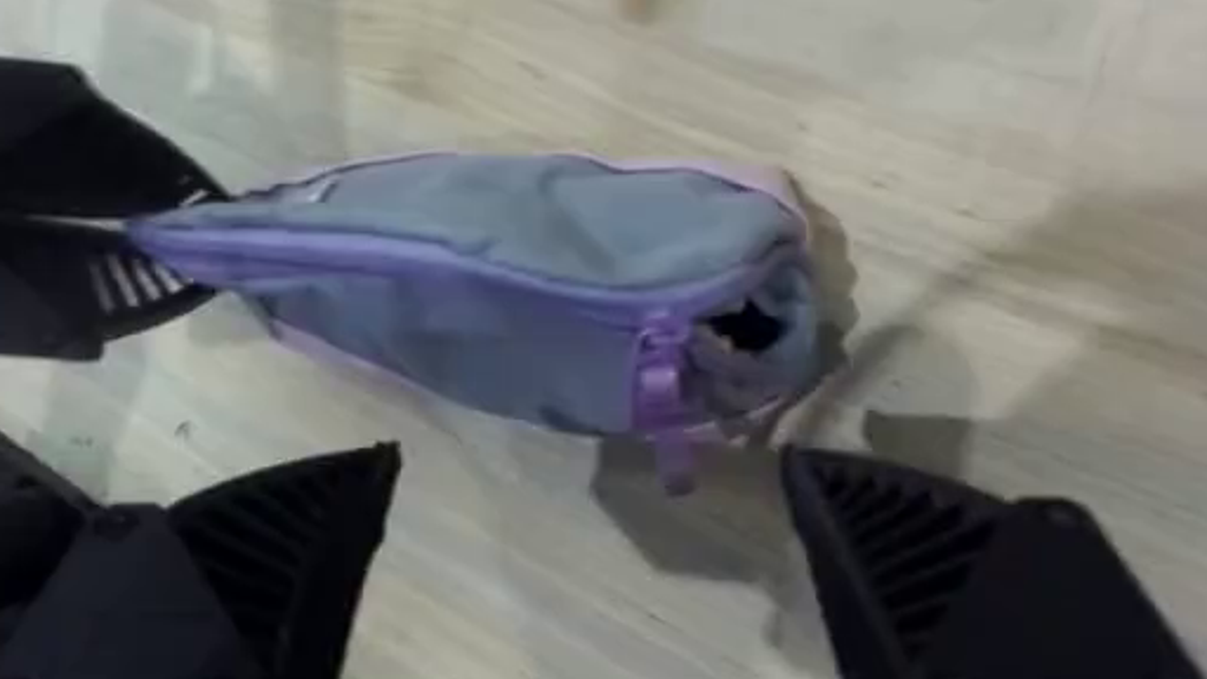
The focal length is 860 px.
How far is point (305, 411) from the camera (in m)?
0.367
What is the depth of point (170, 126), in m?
0.383
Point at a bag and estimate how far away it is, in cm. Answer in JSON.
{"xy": [574, 286], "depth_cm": 20.1}
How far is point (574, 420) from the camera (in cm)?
24.4
